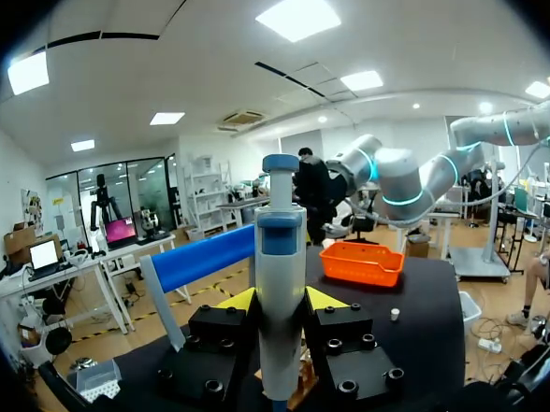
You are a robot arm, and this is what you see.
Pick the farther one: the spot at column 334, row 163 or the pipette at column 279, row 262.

the spot at column 334, row 163

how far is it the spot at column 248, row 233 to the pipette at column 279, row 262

38.2 cm

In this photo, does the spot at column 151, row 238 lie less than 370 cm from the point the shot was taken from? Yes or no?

yes

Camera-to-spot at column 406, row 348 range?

27.6 cm

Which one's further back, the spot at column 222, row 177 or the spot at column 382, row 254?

the spot at column 222, row 177

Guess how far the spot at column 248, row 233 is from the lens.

45.5 cm

